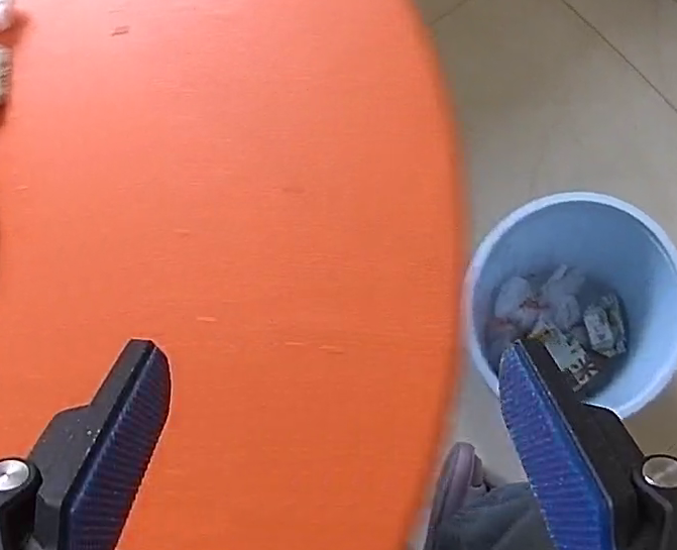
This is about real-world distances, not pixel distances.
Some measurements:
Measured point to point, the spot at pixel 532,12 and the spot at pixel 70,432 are 41 inches apart.
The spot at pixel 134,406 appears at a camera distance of 4 inches.
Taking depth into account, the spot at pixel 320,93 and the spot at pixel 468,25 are 34 inches apart.
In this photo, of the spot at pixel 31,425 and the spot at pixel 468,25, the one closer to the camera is the spot at pixel 31,425.
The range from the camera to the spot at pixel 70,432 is 3 inches.
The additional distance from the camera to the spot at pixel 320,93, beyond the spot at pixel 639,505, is 5 inches.
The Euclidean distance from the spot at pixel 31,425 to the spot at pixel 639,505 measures 8 inches.
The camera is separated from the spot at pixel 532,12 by 37 inches.
